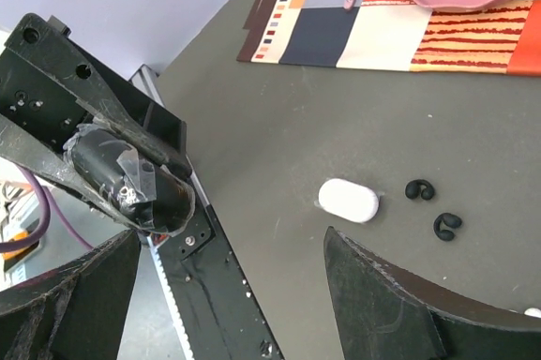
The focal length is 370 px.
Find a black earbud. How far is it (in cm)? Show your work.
Pixel: (413, 188)
Endpoints: (405, 189), (434, 189)
Apparent size = 434 - 405 = 29 px
Physical size ≈ 2.7 cm
Depth = focal length × physical size / apparent size = 370 × 2.7 / 29 = 34.4 cm
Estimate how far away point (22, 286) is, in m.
0.089
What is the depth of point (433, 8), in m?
0.411
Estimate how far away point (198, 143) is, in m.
0.585
